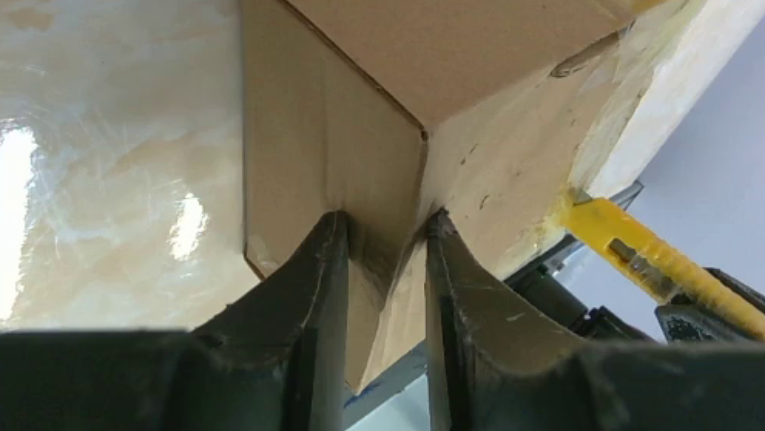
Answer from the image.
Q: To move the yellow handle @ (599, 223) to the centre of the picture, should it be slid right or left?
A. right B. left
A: B
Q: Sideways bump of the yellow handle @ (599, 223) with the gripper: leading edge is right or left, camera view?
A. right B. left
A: A
